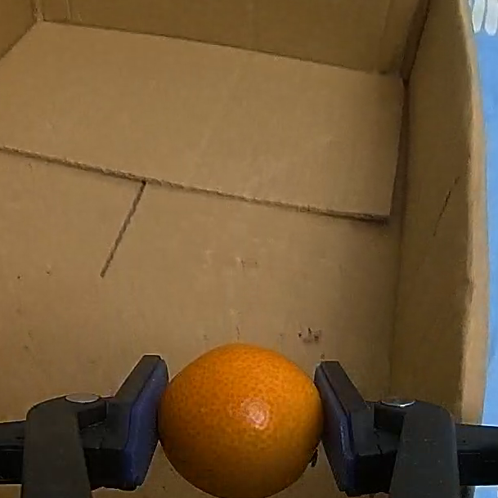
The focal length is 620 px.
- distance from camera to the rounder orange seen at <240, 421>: 11.3 centimeters
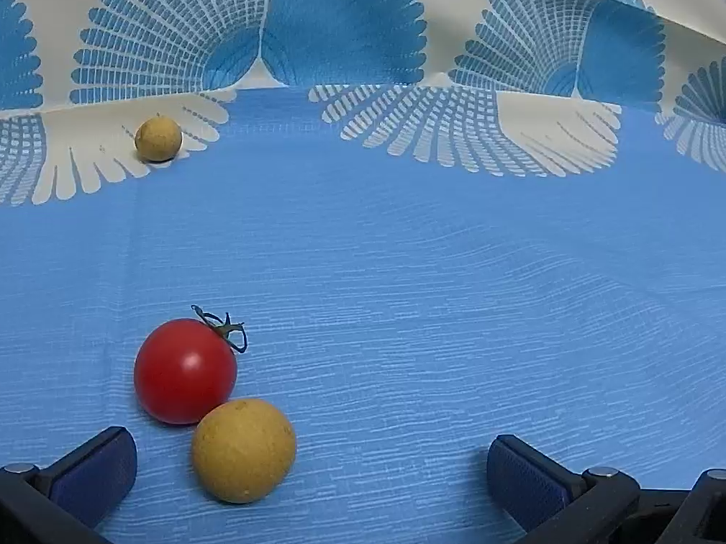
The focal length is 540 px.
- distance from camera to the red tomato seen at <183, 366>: 15.0 centimeters
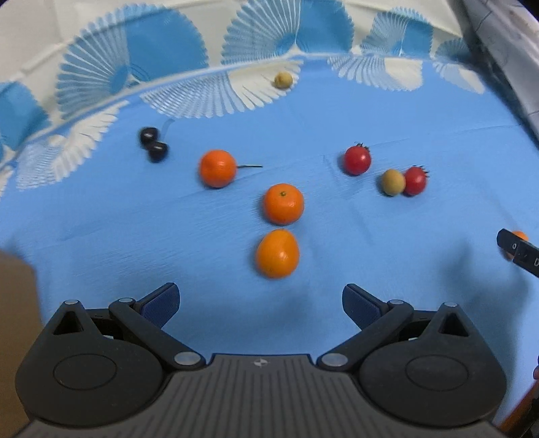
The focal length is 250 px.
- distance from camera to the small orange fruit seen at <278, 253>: 19.6 centimeters
